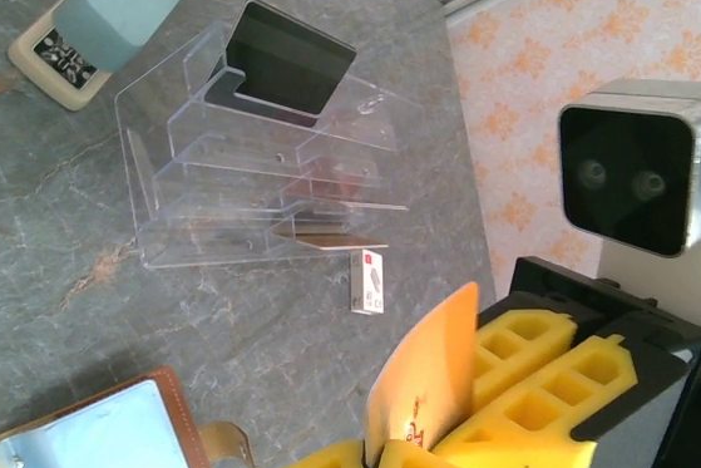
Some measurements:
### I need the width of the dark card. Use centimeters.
around 5.4 cm

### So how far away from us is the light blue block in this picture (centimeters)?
around 22.2 cm

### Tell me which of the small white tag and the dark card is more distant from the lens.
the small white tag

